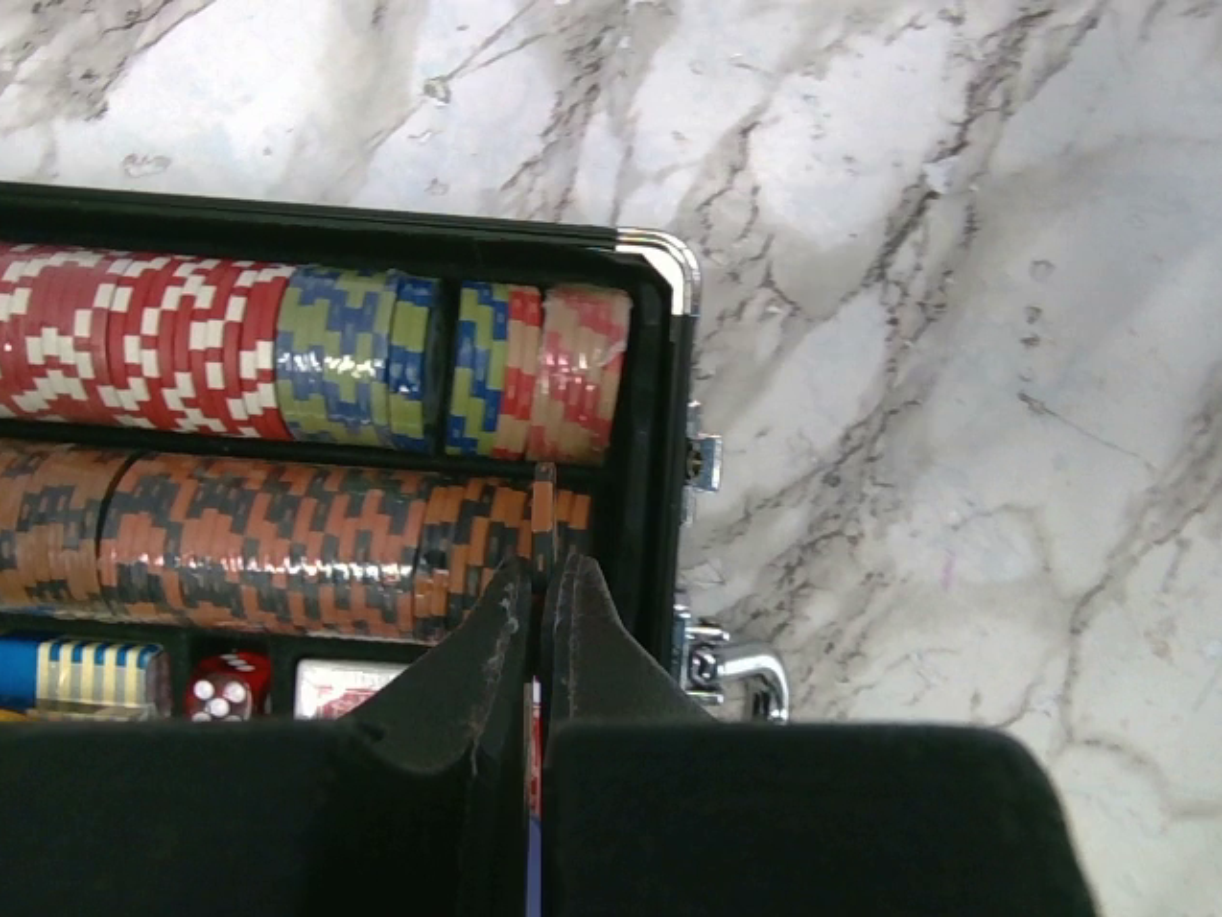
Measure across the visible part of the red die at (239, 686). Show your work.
Real size ≈ 1.8 cm
Edge pixels: (188, 686), (267, 686)
Size in the image = 267 − 188 = 79 px
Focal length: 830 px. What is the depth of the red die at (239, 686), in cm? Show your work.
Depth = focal length × real size / size in the image = 830 × 1.8 / 79 = 18.9 cm
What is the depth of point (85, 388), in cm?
17.5
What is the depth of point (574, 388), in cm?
17.2
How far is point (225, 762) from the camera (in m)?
0.033
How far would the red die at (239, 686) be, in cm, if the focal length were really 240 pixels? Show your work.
Depth = focal length × real size / size in the image = 240 × 1.8 / 79 = 5.5 cm
